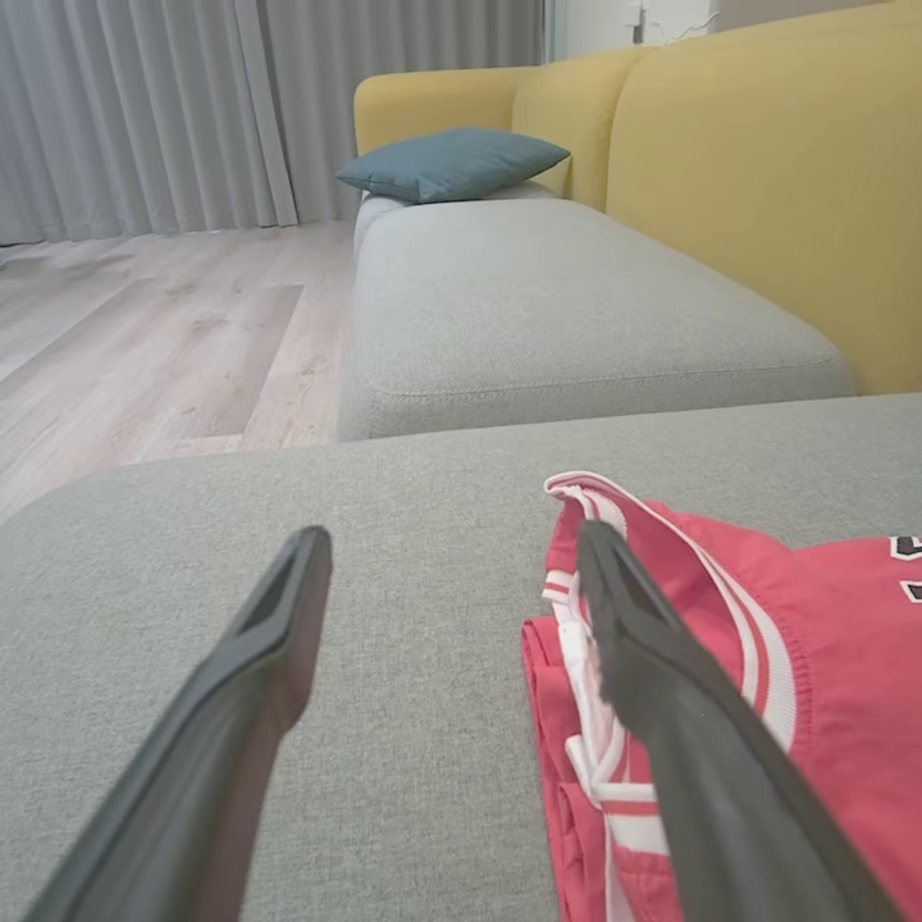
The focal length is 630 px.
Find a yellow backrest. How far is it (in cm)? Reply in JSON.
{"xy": [912, 194], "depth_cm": 61.8}
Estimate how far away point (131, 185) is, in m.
3.35
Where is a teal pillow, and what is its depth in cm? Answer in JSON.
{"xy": [452, 163], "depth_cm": 159.0}
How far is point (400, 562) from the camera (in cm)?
32.9
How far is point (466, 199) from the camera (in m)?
1.59
